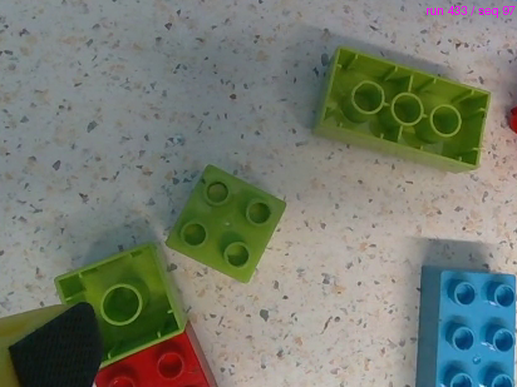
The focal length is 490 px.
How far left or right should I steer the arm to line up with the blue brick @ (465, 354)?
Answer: right by 5.0 centimetres
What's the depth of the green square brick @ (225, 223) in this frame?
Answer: 16.8 centimetres
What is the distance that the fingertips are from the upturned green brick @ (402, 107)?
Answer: 11.7 centimetres
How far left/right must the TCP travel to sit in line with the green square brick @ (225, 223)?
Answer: left by 3.7 centimetres
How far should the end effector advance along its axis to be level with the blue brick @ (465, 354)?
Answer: 6.0 centimetres
